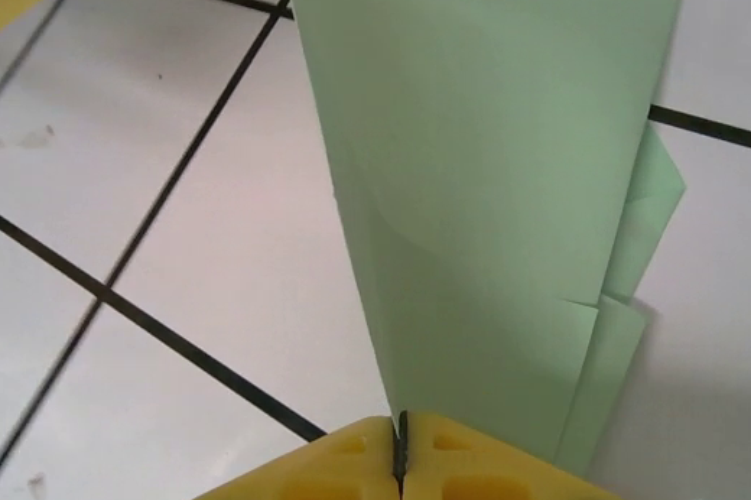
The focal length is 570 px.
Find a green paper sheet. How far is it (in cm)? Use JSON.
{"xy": [484, 52], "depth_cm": 14.7}
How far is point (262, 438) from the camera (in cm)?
13.4
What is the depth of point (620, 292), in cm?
11.9
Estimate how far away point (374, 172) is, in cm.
14.8
